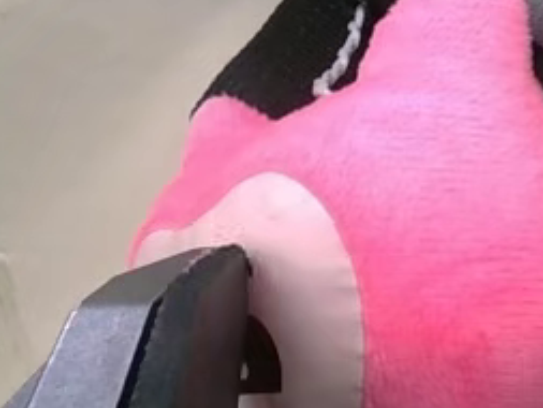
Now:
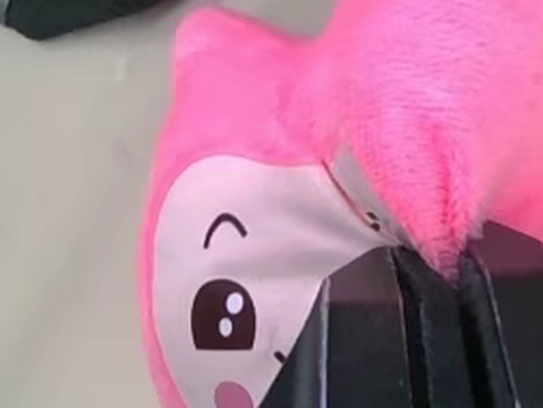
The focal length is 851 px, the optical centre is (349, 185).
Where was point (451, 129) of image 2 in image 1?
moved
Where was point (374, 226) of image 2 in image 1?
moved
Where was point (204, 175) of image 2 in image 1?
moved
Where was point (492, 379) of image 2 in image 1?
on the gripper
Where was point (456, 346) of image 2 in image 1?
on the gripper
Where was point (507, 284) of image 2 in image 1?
on the gripper
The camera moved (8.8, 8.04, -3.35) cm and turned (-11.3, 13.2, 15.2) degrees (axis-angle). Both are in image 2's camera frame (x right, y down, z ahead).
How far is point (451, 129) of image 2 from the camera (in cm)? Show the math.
In image 1: it moved, so can't triangulate
Depth ≈ 8.6 cm
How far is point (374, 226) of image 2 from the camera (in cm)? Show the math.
In image 1: it moved, so can't triangulate
Depth ≈ 9.9 cm
